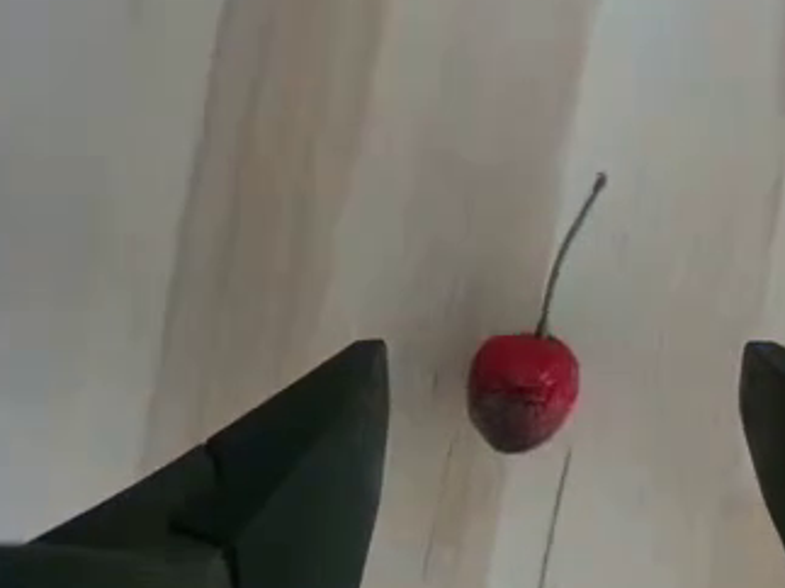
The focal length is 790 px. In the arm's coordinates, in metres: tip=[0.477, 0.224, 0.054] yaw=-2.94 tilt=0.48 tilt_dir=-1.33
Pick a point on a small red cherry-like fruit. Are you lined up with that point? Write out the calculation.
Small red cherry-like fruit: at (523, 380)
Where the gripper would land: (569, 363)
Error right in the picture ~ -0.009 m
Error up in the picture ~ -0.003 m
Picture right, in the arm's axes = (cos(yaw), sin(yaw)) = (cos(-2.94), sin(-2.94)) = (-0.980, -0.200)
Picture up, in the arm's axes = (-sin(yaw), cos(yaw)) = (0.200, -0.980)
Move = error right * picture right + error up * picture up = -0.009 * (-0.980, -0.200) + (-0.003) * (0.200, -0.980) = (0.008, 0.005) m
Goal = tip + move = (0.477, 0.224) + (0.008, 0.005) = (0.485, 0.229) m
Length of the move = sqrt(0.008**2 + 0.005**2) = 0.009 m
Lined up (within 0.02 m)? 0.009 < 0.02, so yes
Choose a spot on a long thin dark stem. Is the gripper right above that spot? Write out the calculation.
Long thin dark stem: at (599, 183)
Where the gripper would land: (569, 363)
Error right in the picture ~ 0.008 m
Error up in the picture ~ 0.037 m
Picture right, in the arm's axes = (cos(yaw), sin(yaw)) = (cos(-2.94), sin(-2.94)) = (-0.980, -0.200)
Picture up, in the arm's axes = (-sin(yaw), cos(yaw)) = (0.200, -0.980)
Move = error right * picture right + error up * picture up = 0.008 * (-0.980, -0.200) + 0.037 * (0.200, -0.980) = (0.000, -0.038) m
Goal = tip + move = (0.477, 0.224) + (0.000, -0.038) = (0.477, 0.186) m
Length of the move = sqrt(0.000**2 + (-0.038)**2) = 0.038 m
Lined up (within 0.02 m)? 0.038 >= 0.02, so no
